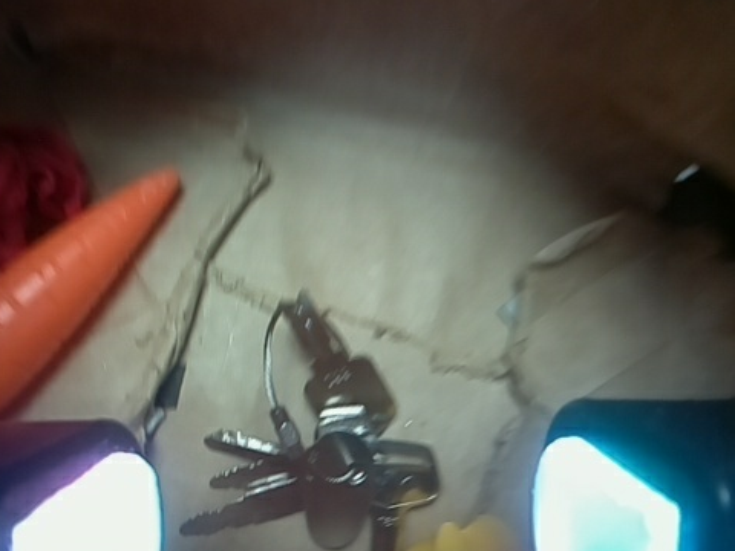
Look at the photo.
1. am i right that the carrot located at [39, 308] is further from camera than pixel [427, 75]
No.
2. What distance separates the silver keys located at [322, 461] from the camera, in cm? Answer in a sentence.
The z-distance from the camera to the silver keys located at [322, 461] is 14.3cm.
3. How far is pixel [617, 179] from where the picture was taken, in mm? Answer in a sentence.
From where the picture was taken, pixel [617, 179] is about 179mm away.
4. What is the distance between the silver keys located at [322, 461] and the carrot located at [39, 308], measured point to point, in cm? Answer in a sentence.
A string stretched from the silver keys located at [322, 461] to the carrot located at [39, 308] would measure 9.0cm.
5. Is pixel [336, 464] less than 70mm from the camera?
No.
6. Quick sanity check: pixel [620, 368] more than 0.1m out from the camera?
Yes.
